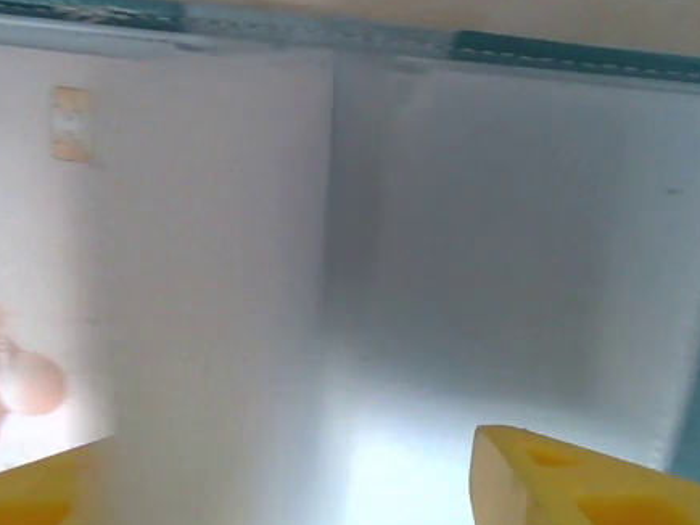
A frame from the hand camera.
Input: After mirroring the image top-to-bottom, on which side of the gripper, left or right, would the pale VIP card at (x=0, y=384) sit?
Output: Left.
Input: To tow the pale VIP card at (x=0, y=384) toward the nearer side edge of the picture, do you pull it right?
Output: No.
